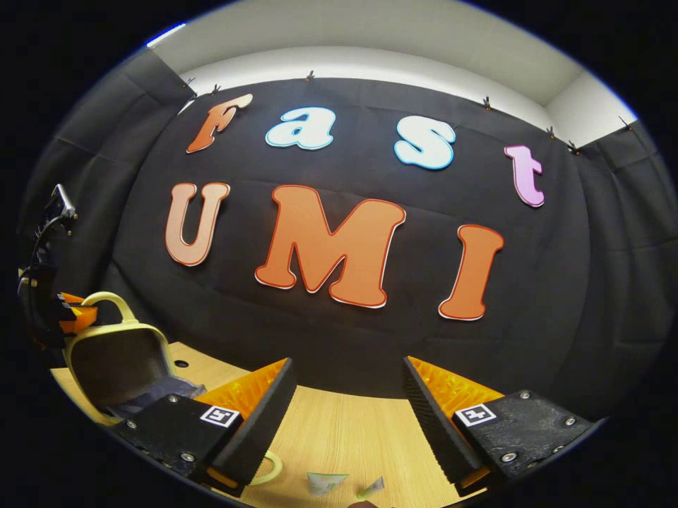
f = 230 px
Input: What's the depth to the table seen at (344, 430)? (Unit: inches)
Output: 16.1in
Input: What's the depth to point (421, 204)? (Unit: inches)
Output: 21.9in
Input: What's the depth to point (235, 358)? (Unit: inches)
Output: 24.2in
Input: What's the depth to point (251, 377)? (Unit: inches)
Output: 4.2in
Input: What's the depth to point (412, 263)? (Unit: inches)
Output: 21.7in
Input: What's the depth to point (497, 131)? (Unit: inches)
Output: 21.5in
